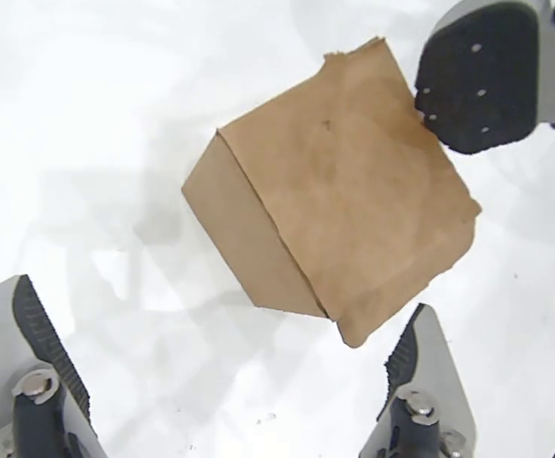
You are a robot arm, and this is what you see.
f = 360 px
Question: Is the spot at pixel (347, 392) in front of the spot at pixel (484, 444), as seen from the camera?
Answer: Yes

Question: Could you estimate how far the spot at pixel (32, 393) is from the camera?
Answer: Looks like 6.6 centimeters.

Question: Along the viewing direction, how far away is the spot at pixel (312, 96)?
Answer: Around 14.0 centimeters.

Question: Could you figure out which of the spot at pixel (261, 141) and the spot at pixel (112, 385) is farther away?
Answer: The more distant is the spot at pixel (112, 385).

